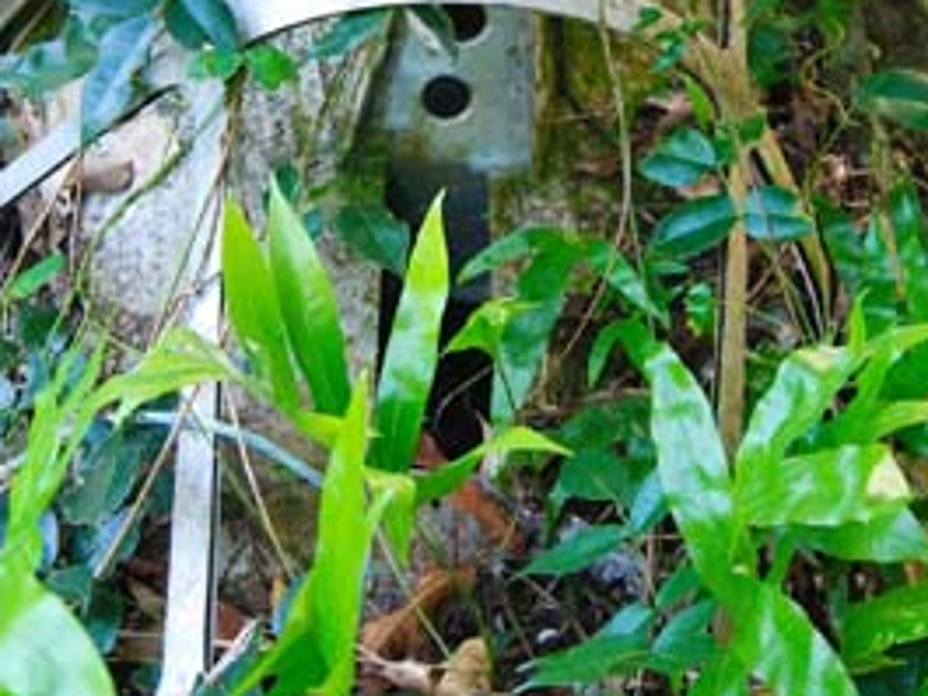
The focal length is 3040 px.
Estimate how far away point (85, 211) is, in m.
2.080
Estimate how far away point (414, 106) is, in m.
2.065
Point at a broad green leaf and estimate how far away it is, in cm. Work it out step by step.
Position in the image: (411, 348)
Edges: (390, 470), (439, 204)
Apparent size = √((439 − 390)² + (470 − 204)²) = 270 px
Physical size ≈ 14.9 cm
Distance from the camera = focal length × physical size ÷ apparent size = 3040 × 14.9 ÷ 270 = 167.8 cm
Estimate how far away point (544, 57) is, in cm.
213.2
